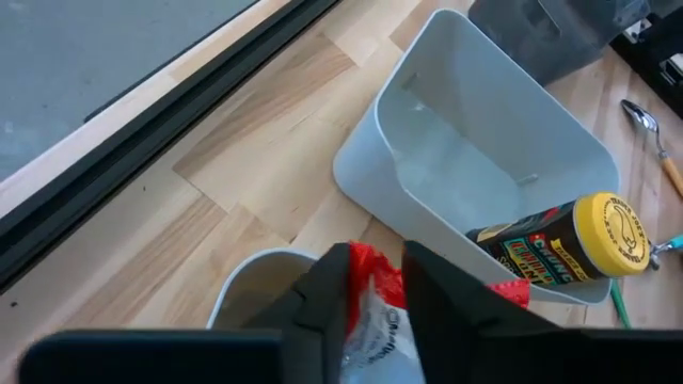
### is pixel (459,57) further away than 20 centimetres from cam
yes

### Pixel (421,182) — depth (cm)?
Somewhere near 28.5 centimetres.

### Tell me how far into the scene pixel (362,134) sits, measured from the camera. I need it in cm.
That's 20.0 centimetres.

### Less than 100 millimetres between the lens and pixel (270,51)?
no

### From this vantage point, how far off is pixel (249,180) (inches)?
Estimated at 9.0 inches.

